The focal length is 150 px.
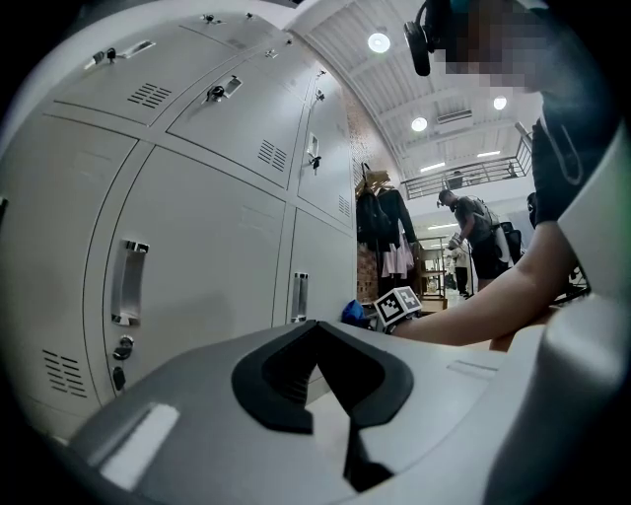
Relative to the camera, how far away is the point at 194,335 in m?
0.155

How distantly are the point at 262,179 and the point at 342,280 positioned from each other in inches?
13.42

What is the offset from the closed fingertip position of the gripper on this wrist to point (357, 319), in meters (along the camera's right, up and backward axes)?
(0.108, -0.139, -0.282)

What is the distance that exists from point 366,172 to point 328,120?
101.9 cm

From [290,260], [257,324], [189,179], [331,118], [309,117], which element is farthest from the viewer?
[331,118]

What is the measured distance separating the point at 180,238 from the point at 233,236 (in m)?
0.078

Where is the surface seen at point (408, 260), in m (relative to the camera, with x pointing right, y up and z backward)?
(1.099, -0.115, -1.604)

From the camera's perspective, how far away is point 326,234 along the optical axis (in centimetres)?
40.4

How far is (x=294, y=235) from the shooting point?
12.44 inches

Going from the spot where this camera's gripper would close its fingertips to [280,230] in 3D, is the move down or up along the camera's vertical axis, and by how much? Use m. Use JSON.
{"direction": "up", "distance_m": 0.095}

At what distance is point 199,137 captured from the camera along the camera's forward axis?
178 mm

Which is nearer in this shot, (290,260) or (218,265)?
(218,265)

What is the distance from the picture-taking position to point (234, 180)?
8.91 inches

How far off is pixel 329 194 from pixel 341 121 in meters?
0.574

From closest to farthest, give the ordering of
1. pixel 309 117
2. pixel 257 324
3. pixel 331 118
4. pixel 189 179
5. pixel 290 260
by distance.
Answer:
pixel 189 179 → pixel 257 324 → pixel 290 260 → pixel 309 117 → pixel 331 118

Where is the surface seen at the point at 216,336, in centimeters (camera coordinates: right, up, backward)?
(-14.6, -12.6, -17.7)

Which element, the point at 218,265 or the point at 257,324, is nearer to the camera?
the point at 218,265

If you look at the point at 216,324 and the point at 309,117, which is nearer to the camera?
the point at 216,324

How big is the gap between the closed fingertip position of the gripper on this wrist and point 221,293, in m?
0.171

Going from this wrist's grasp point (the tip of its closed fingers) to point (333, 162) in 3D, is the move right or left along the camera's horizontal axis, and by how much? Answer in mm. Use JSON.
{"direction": "right", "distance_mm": 57}

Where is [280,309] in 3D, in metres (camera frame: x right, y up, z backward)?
(-0.068, -0.110, -0.267)

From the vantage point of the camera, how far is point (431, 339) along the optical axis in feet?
0.745

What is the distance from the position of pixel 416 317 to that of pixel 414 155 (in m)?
5.397

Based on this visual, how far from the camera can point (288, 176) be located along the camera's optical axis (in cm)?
32.4

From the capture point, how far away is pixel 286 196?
1.025ft

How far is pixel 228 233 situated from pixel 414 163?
18.300 ft

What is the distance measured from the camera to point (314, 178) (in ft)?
1.303
